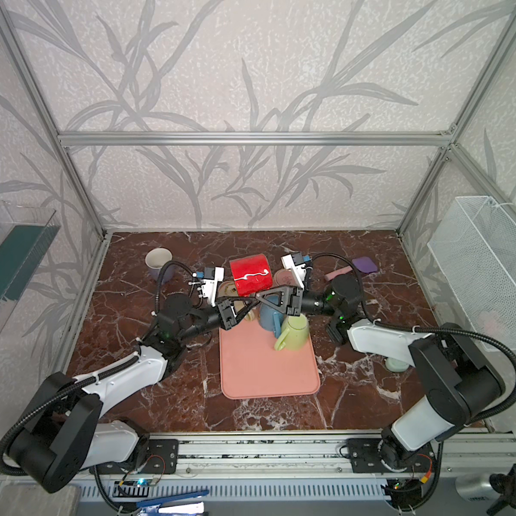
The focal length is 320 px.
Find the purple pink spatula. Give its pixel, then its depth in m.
(364, 264), 1.137 m
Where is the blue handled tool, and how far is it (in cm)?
(161, 505), 68.8 cm
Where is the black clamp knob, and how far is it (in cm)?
(510, 486), 59.1 cm
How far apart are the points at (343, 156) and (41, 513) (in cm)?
122.0
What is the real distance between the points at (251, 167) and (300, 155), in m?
0.166
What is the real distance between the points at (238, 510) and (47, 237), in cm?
75.3
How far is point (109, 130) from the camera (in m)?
0.962
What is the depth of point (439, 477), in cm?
71.8
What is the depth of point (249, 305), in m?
0.739
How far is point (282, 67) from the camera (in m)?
0.842
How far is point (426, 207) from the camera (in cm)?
114.0
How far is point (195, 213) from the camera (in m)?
1.223
